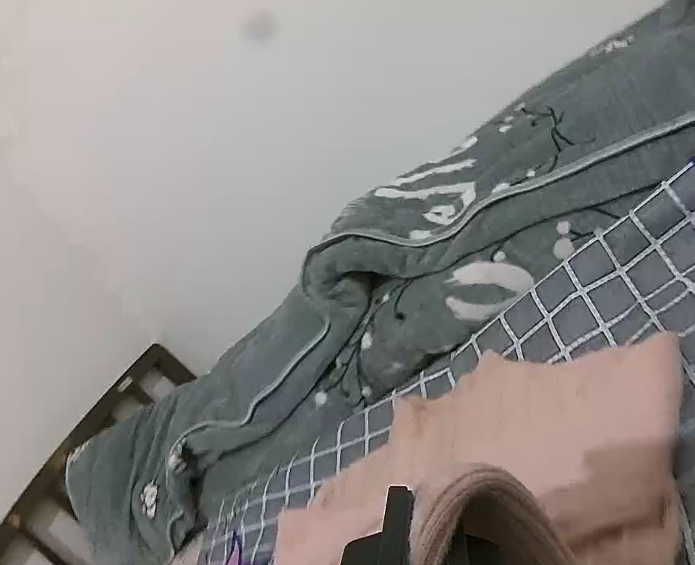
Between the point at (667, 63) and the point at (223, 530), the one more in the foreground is the point at (667, 63).
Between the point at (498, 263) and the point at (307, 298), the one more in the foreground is the point at (498, 263).
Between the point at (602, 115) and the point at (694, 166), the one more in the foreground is the point at (694, 166).
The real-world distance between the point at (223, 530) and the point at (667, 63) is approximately 82.3 cm.
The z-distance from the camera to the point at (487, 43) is 70.2 cm.
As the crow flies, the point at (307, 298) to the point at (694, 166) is 48.6 cm.
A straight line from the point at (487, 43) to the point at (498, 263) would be 47.1 cm long.
